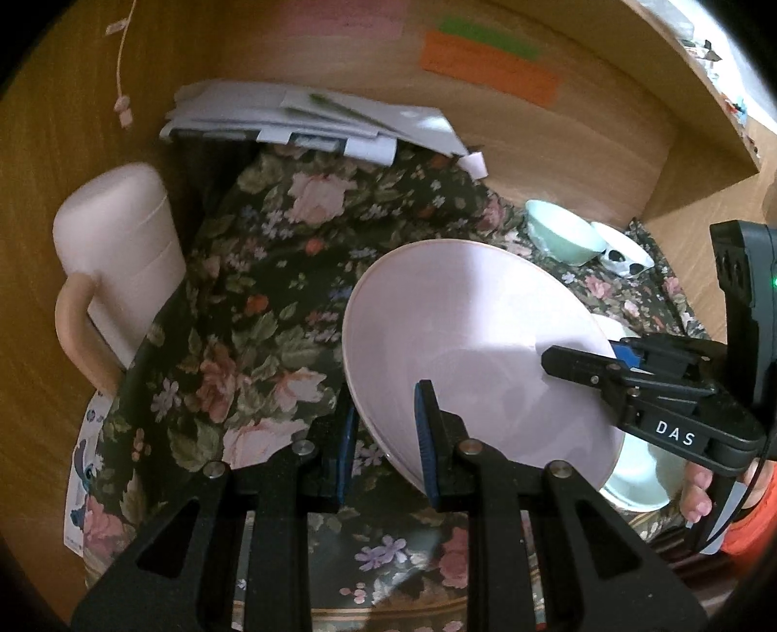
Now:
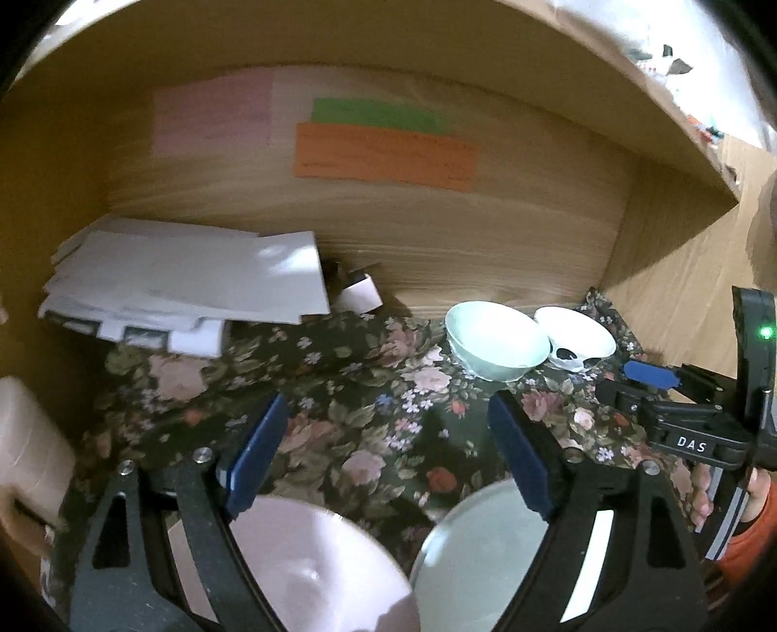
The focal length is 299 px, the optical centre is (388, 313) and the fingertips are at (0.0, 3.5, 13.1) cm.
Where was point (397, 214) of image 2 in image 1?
[496, 114]
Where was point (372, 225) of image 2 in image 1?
[476, 119]
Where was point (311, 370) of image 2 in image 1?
[431, 215]
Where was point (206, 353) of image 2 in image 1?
[381, 161]
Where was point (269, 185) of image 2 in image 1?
[396, 70]
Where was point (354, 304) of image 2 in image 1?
[467, 170]
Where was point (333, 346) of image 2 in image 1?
[454, 195]
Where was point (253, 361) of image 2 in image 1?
[393, 191]
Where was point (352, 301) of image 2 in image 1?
[466, 167]
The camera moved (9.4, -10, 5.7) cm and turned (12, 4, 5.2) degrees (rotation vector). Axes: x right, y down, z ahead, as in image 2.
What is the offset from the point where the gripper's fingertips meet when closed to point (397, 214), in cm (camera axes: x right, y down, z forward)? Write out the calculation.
Same point in image 1: (496, 114)
Lens distortion: too large to triangulate
Depth ≈ 33.8 cm
Right of the camera ≈ 1.1 cm
Down from the camera ≈ -11.6 cm
Offset = (right, down, depth) - fingertips = (1.1, -11.6, 33.8) - (0.0, 3.5, 13.1) = (1.1, -15.1, 20.7) cm
Between the fingers? no
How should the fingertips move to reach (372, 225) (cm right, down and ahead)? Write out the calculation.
Same point in image 1: (476, 119)
Lens distortion: too large to triangulate
Depth ≈ 34.0 cm
Right of the camera ≈ -1.8 cm
Down from the camera ≈ -10.3 cm
Offset = (right, down, depth) - fingertips = (-1.8, -10.3, 34.0) - (0.0, 3.5, 13.1) = (-1.8, -13.8, 20.9) cm
Between the fingers? no
